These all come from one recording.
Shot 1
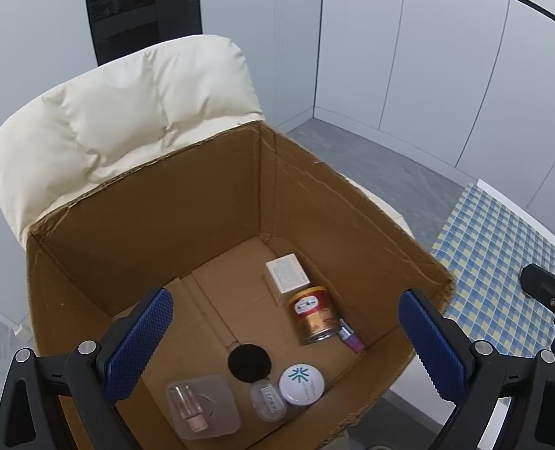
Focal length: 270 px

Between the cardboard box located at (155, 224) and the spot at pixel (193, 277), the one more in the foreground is the cardboard box located at (155, 224).
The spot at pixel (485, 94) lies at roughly 819 mm from the camera.
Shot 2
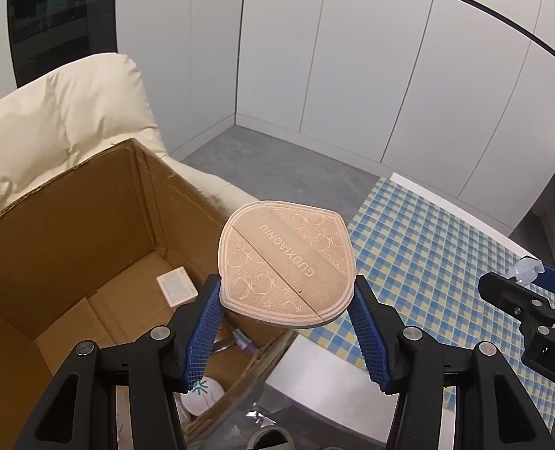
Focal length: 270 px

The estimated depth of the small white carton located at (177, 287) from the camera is 340 mm.
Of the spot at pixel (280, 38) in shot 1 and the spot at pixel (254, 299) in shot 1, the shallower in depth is the spot at pixel (254, 299) in shot 1.
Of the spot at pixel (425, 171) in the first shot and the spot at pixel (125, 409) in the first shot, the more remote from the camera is the spot at pixel (425, 171) in the first shot.
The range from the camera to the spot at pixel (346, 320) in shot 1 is 354 mm.
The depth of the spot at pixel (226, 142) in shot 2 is 1445 mm.
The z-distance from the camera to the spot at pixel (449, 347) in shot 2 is 70 mm.
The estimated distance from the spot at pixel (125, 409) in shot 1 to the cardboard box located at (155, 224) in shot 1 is 217 mm.
